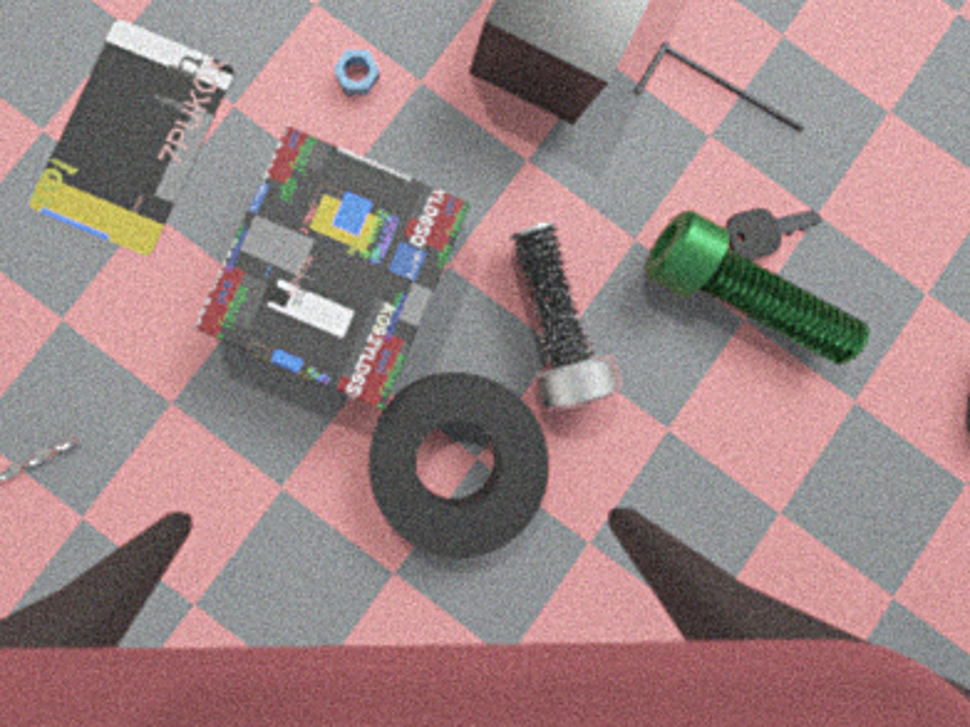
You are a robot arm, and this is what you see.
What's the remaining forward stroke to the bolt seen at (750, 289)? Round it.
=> 12 cm.
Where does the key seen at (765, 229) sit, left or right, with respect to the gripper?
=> Right.
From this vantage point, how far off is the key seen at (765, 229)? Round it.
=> 28 cm.
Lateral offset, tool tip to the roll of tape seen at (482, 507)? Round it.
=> 3 cm right.
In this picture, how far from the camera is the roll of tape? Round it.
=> 25 cm.
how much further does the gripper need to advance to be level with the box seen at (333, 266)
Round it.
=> 10 cm.
